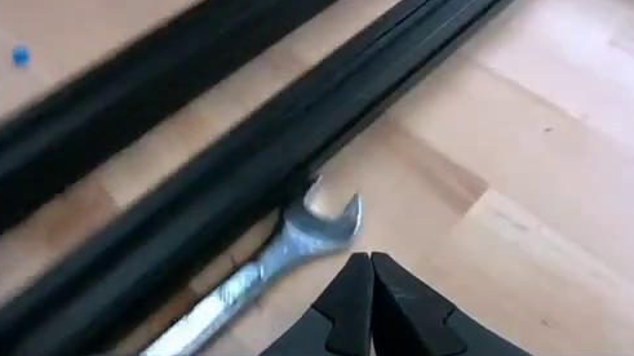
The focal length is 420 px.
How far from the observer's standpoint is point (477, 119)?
0.144 m

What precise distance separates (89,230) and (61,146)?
0.029 metres

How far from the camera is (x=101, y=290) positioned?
0.107 meters

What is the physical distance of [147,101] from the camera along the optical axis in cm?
14.6

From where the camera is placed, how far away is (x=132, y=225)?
11.2 cm

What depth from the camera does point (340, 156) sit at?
0.140 m

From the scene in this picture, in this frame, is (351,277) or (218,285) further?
(218,285)

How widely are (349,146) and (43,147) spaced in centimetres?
9.6

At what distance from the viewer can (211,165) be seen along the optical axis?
0.397 ft

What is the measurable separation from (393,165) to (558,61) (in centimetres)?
8.0

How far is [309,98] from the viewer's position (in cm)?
13.7

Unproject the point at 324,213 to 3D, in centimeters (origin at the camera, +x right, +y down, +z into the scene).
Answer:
(0.3, 1.1, 12.9)

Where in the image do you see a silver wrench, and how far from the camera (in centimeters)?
(258,276), 11.8 centimeters

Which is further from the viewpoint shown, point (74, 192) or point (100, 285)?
point (74, 192)

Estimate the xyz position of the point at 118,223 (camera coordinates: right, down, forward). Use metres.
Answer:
(-0.052, 0.012, 0.112)

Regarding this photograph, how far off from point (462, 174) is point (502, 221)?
1.9 cm

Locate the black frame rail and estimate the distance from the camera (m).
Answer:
(247, 137), 0.127 m

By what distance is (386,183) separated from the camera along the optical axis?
0.133m
